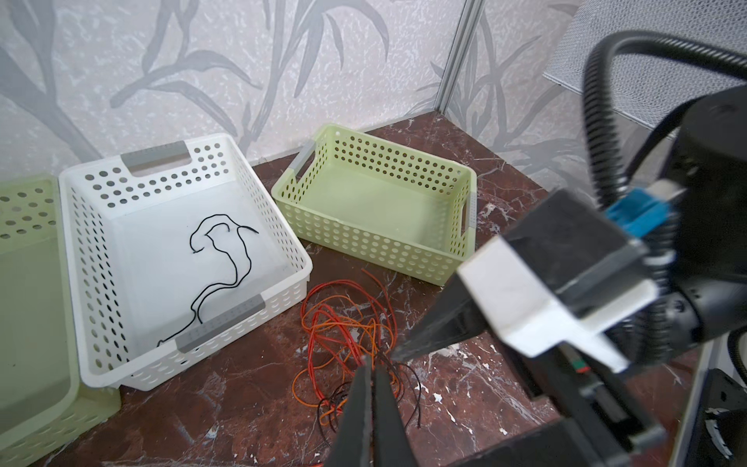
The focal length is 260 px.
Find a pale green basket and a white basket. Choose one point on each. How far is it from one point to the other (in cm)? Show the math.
Pale green basket: pixel (382, 201), depth ≈ 50.5 cm
White basket: pixel (130, 218), depth ≈ 40.1 cm
Gap in the image plane ≈ 39.3 cm
Depth gap = 50.5 - 40.1 = 10.4 cm
Total distance = √(gap in the image plane² + depth gap²) = √(39.3² + 10.4²) = 40.7 cm
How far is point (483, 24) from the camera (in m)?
0.661
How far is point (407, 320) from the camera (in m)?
0.374
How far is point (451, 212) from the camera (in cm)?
50.3
